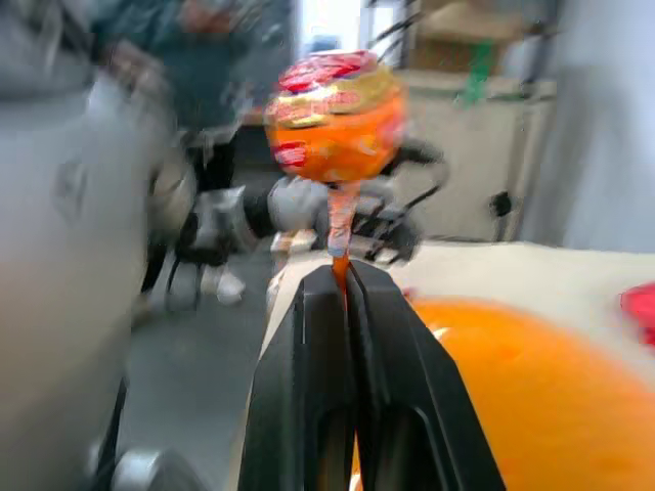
pixel (210, 207) distance from viewpoint	39.3 cm
the lollipop at (336, 119) → pixel (314, 115) length	0.5 cm
